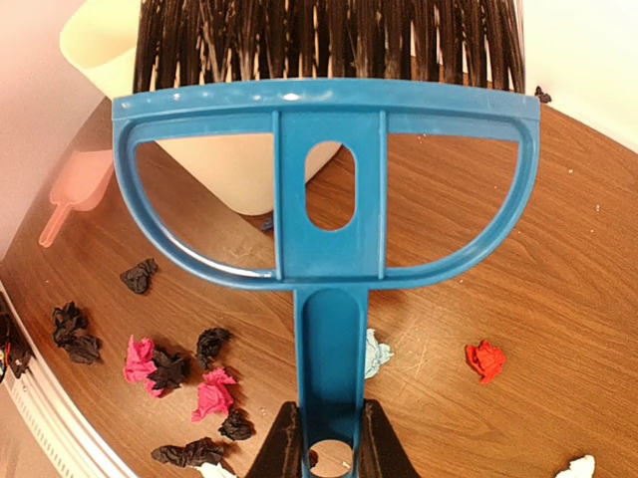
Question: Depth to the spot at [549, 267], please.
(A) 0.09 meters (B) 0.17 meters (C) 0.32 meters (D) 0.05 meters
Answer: C

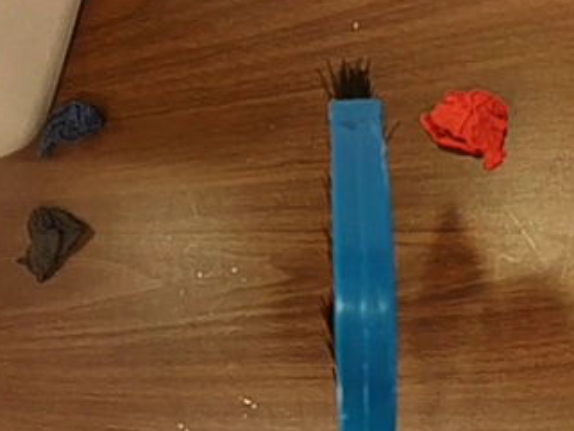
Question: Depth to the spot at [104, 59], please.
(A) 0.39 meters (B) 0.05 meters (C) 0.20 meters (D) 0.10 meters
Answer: A

